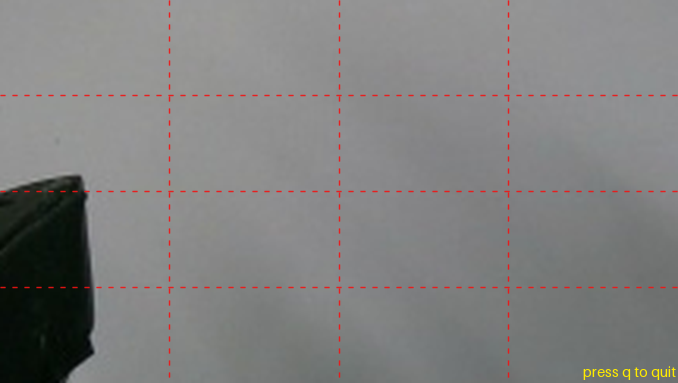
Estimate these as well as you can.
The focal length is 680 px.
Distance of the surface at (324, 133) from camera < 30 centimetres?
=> yes
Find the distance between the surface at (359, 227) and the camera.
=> 16.1 centimetres
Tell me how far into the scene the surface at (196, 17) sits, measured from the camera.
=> 20.0 centimetres
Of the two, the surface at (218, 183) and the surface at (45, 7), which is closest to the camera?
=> the surface at (218, 183)
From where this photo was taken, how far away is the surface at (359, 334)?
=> 14.8 centimetres
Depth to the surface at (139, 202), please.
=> 17.0 centimetres
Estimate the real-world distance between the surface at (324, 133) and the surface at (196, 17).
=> 5.9 centimetres
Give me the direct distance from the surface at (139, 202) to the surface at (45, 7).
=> 8.2 centimetres
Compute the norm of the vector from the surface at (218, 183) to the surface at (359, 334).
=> 5.2 centimetres
